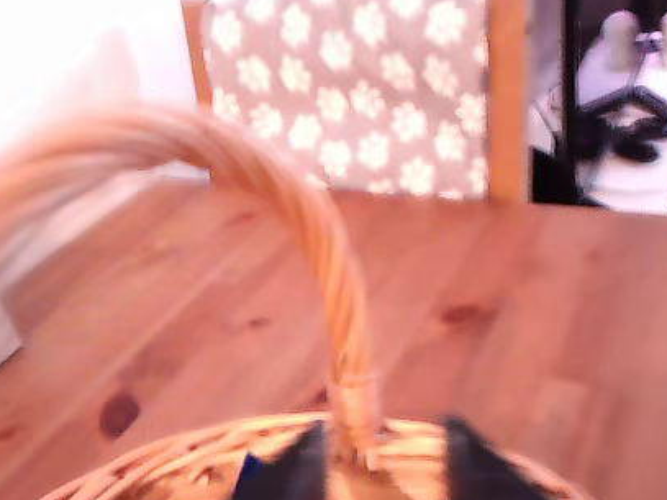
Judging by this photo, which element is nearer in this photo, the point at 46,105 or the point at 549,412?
the point at 549,412

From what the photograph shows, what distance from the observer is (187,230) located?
0.665 metres

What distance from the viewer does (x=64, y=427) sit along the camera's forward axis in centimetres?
46.3

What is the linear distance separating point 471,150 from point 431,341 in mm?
205

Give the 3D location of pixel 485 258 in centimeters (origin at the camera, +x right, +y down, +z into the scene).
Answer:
(11.3, 0.6, 54.3)

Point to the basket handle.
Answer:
(20,204)

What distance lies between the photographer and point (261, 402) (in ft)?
1.475

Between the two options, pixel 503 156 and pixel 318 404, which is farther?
pixel 503 156

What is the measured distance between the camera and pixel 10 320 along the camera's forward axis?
1.920 ft

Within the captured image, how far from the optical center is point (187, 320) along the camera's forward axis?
21.29 inches

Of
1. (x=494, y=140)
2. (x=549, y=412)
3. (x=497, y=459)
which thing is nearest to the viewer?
(x=497, y=459)

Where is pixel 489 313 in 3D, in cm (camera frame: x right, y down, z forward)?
(10.3, 4.2, 48.4)

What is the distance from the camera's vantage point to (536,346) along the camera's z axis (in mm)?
448

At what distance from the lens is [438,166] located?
0.632m

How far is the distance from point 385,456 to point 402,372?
0.204 metres

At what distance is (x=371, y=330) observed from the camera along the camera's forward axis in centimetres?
49.2
